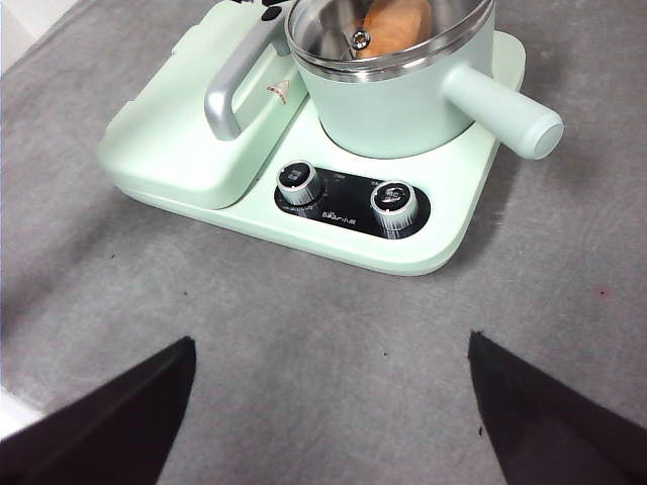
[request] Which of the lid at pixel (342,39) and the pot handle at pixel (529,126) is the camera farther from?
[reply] The lid
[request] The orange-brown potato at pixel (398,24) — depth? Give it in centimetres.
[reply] 33.7 cm
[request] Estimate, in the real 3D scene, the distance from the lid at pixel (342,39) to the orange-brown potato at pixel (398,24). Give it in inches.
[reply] 1.8 in
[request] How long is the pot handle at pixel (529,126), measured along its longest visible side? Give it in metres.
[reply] 0.085 m
